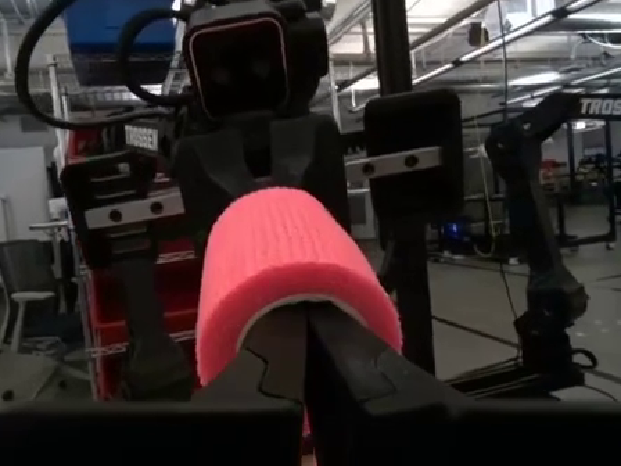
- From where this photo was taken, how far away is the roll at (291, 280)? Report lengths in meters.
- about 0.091 m
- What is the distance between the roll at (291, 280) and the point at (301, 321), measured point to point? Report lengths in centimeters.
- about 0.9 cm
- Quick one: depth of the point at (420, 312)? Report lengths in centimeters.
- about 62.7 cm
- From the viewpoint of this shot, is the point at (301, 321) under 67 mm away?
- no
